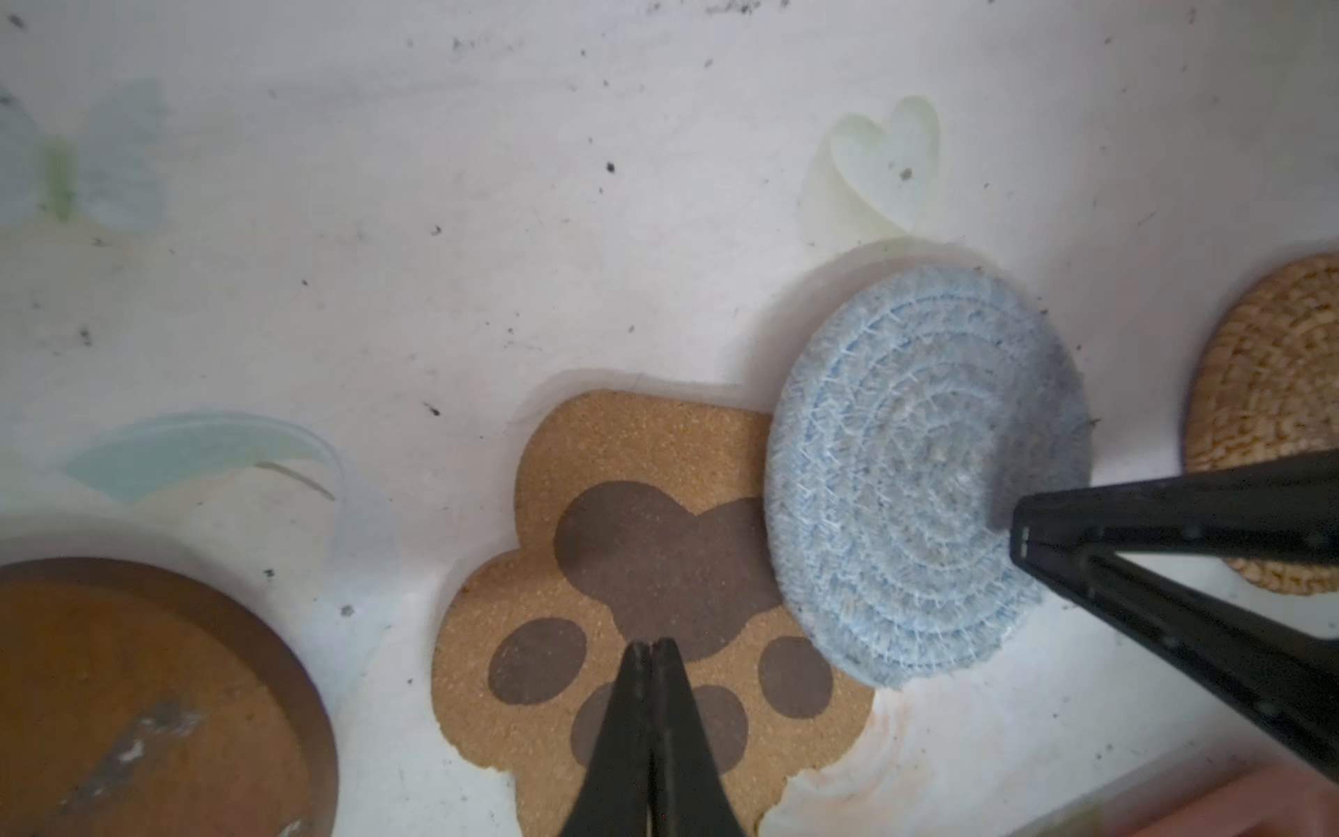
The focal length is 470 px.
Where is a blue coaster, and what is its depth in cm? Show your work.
Location: (932, 411)
Edges: (839, 667), (1000, 280)
Apparent span = sqrt((1000 - 839)**2 + (667 - 280)**2) = 419 px
True span ~ 10.6 cm
Depth = focal length * true span / apparent span = 470 * 10.6 / 419 = 11.9 cm
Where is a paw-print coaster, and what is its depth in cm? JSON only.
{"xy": [639, 559], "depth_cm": 12.0}
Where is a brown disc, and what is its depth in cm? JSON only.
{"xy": [164, 725], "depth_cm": 10.1}
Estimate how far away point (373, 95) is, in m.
0.109
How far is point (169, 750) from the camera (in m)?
0.102
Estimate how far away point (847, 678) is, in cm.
13.5
